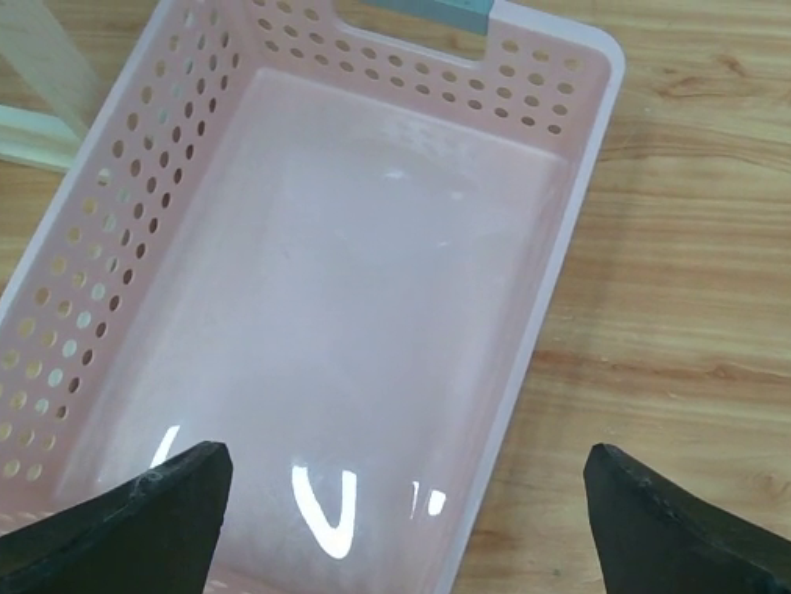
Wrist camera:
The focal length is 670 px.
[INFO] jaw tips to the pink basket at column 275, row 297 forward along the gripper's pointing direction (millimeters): 177
